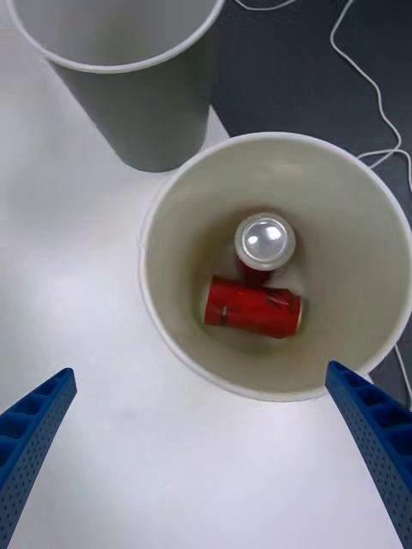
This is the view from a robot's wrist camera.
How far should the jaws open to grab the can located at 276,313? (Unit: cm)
My estimate is 5.4cm.
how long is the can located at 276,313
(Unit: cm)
About 11.7cm.
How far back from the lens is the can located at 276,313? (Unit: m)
Looks like 0.414m.
